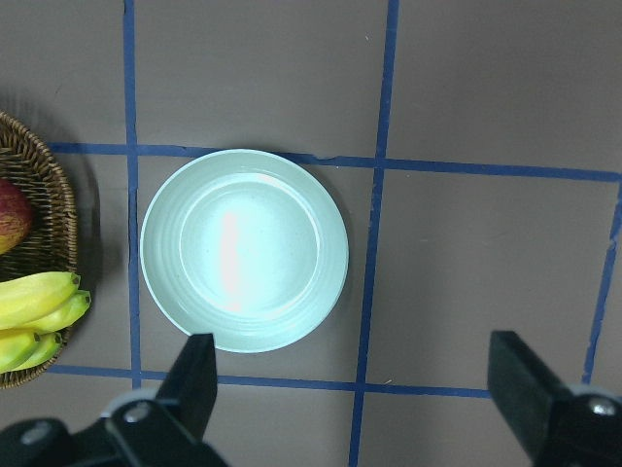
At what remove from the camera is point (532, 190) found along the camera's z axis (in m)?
0.440

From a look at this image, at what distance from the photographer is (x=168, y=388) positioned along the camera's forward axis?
111mm

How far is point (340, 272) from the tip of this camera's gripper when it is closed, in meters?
0.279

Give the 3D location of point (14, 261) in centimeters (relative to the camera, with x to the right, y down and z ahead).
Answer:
(-30.2, 2.9, 45.0)

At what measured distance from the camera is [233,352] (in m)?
0.478

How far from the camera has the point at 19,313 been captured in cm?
36.9

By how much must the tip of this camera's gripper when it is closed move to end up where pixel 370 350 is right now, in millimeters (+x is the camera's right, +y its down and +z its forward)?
(43, 86, 317)

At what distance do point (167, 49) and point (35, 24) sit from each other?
0.123 m

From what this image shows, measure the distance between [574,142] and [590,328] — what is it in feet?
0.631

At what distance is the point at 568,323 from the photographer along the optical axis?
468 mm

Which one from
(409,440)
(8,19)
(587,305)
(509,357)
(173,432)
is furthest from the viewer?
(409,440)

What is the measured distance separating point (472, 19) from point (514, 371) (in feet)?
1.232

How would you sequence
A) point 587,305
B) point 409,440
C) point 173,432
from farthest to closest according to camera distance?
point 409,440 → point 587,305 → point 173,432

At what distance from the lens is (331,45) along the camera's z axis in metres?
0.415

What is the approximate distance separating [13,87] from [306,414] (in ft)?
1.436

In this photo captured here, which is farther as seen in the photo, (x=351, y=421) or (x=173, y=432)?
(x=351, y=421)

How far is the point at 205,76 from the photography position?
1.383ft

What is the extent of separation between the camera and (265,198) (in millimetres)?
438

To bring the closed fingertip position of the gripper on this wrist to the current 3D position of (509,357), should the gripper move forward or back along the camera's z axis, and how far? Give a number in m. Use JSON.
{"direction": "back", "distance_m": 0.030}

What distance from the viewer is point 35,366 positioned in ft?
1.473

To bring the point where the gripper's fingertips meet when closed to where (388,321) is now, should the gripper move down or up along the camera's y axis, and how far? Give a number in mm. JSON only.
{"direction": "down", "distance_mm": 54}

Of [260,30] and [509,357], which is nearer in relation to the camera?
[509,357]

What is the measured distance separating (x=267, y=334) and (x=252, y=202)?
0.132m

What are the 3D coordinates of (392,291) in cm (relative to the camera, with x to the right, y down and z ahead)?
(7.5, 6.1, 46.2)

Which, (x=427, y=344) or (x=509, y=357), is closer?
(x=509, y=357)

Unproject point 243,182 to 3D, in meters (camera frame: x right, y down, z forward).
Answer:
(-0.072, -0.047, 0.433)

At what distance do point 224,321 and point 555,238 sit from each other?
0.339 meters
